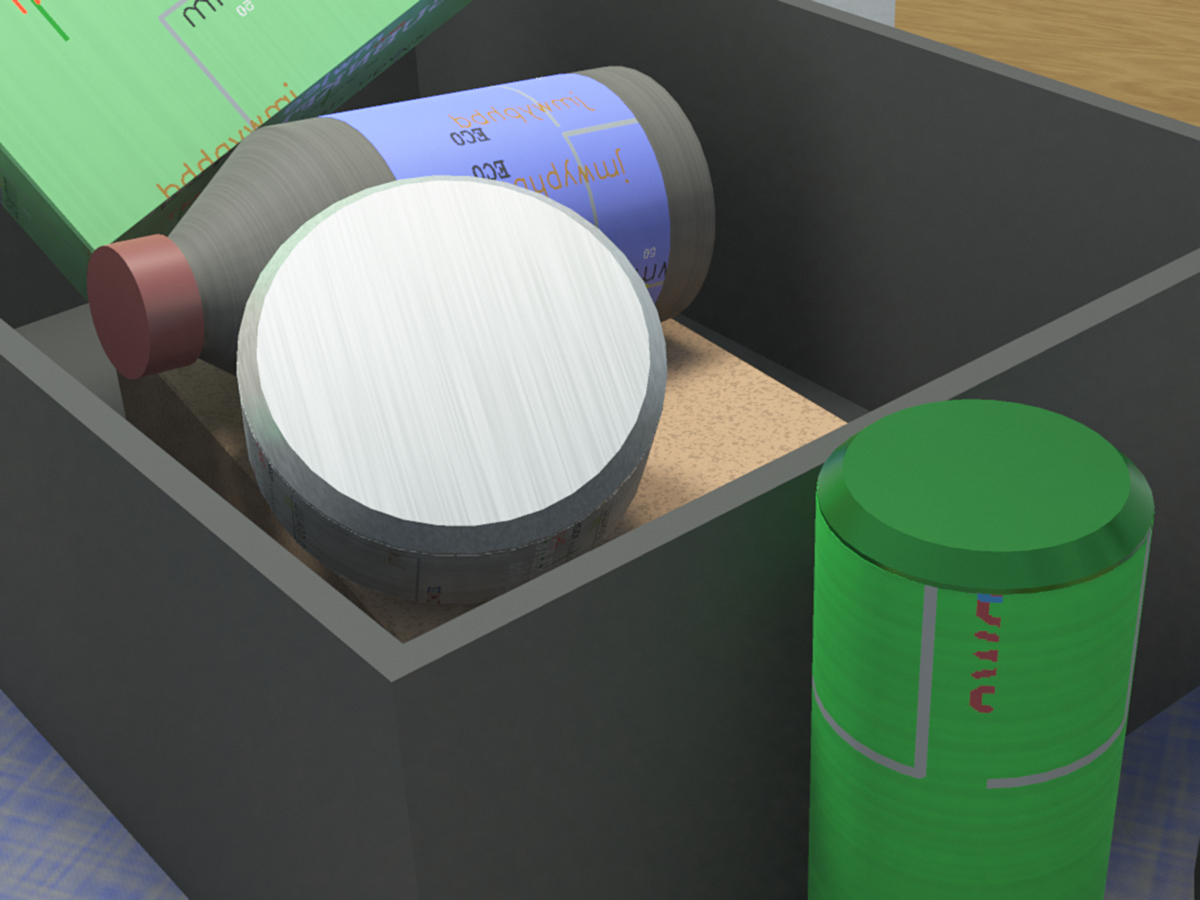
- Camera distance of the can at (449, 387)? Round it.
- 37 cm
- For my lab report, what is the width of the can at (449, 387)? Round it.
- 8 cm
